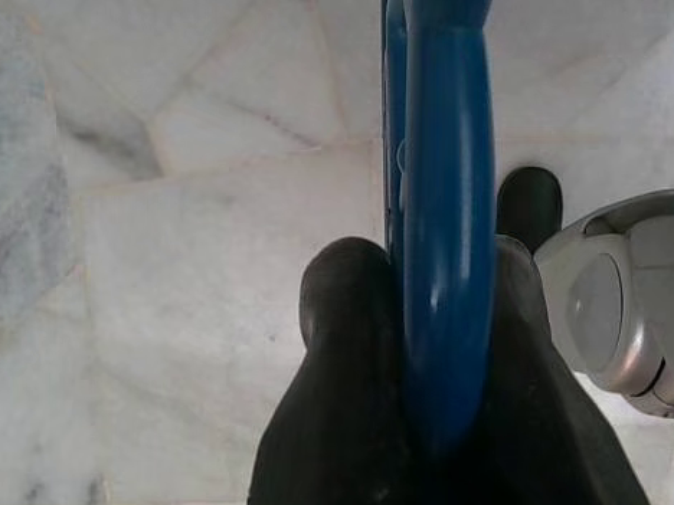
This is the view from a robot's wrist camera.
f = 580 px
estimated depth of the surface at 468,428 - 60mm
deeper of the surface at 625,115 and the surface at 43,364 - the surface at 43,364
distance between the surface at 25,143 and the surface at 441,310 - 684mm
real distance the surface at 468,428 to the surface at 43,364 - 730mm
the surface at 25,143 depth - 638mm
